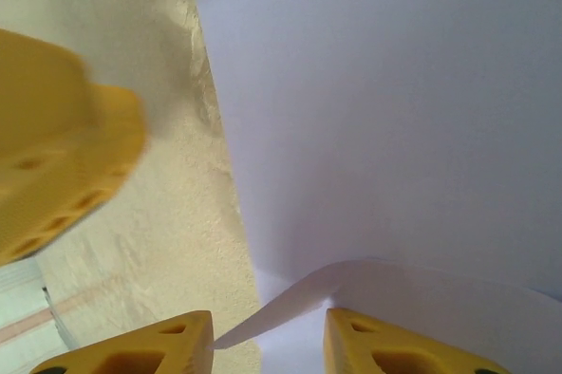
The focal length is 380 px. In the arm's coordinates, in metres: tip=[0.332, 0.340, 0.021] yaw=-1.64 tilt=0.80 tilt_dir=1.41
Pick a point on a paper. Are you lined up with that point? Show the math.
Paper: at (396, 99)
Going straight down, the gripper lands at: (294, 309)
Gap right in the image ≈ 0.022 m
Gap up in the image ≈ 0.058 m
Image right, in the arm's axes = (cos(yaw), sin(yaw)) = (cos(-1.64), sin(-1.64)) = (-0.069, -0.998)
Image up, in the arm's axes = (-sin(yaw), cos(yaw)) = (0.998, -0.069)
Move = gap right × image right + gap up × image up = 0.022 × (-0.069, -0.998) + 0.058 × (0.998, -0.069) = (0.056, -0.026) m
Target = tip + move = (0.332, 0.340) + (0.056, -0.026) = (0.388, 0.314) m
Distance to move = √(0.056² + (-0.026)²) = 0.062 m
Lined up (within 0.02 m)? 0.062 ≥ 0.02, so no
